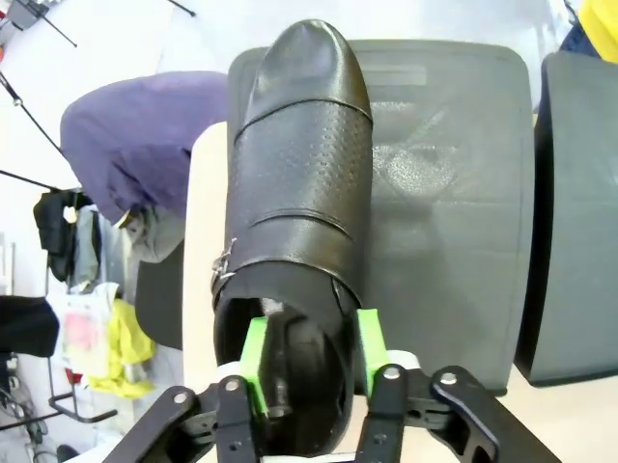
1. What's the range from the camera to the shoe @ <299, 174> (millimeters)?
Estimated at 172 millimetres.
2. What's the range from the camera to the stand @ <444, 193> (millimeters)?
Estimated at 214 millimetres.
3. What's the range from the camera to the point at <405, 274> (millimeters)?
Estimated at 227 millimetres.
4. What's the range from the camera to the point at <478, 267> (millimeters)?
Estimated at 215 millimetres.
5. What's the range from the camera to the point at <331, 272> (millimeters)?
Estimated at 150 millimetres.
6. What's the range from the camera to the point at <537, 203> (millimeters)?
Estimated at 226 millimetres.
